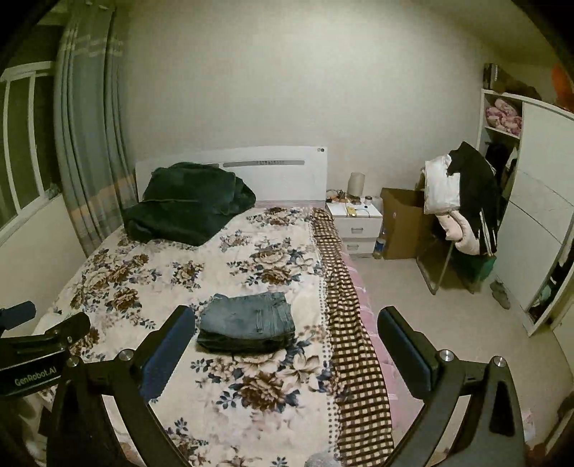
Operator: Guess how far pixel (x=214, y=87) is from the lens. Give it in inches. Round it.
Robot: Looks like 59 in.
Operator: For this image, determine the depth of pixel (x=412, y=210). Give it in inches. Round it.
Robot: About 69 in from the camera.
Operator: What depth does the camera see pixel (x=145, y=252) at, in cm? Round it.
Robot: I'd say 125 cm.
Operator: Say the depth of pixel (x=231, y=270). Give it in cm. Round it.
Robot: 115 cm or so.
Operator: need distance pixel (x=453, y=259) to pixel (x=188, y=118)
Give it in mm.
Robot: Around 3109 mm.
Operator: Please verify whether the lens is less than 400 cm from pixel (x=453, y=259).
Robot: Yes
